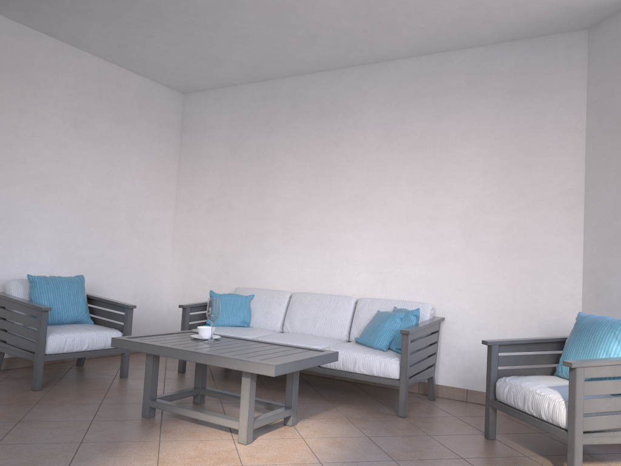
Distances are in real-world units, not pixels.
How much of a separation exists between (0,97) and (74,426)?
2.83m

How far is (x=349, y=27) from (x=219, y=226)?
2.49 metres

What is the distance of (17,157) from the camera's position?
14.9 ft

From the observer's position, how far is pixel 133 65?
535 cm

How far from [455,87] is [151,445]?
356cm

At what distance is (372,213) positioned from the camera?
4.83 m

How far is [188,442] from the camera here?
9.63 feet

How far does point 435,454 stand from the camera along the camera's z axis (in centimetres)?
297

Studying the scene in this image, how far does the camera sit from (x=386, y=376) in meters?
3.78

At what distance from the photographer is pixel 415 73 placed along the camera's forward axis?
15.5ft

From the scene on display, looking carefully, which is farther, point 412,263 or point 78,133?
point 78,133

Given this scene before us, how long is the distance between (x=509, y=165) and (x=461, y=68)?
0.94m

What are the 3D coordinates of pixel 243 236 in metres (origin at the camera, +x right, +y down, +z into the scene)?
(-0.69, 0.03, 5.55)

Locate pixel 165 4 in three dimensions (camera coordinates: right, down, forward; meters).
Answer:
(-1.09, -1.72, 4.05)

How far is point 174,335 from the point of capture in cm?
373

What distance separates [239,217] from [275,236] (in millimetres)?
510

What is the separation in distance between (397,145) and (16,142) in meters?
3.25

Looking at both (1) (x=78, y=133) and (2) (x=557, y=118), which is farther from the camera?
(1) (x=78, y=133)

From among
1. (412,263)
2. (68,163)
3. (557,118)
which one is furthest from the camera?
(68,163)

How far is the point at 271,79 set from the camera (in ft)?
18.1

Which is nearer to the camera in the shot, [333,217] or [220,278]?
[333,217]

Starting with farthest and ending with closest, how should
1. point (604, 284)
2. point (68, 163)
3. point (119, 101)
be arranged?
point (119, 101)
point (68, 163)
point (604, 284)

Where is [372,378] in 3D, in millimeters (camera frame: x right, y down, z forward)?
(442, 1036, 3821)
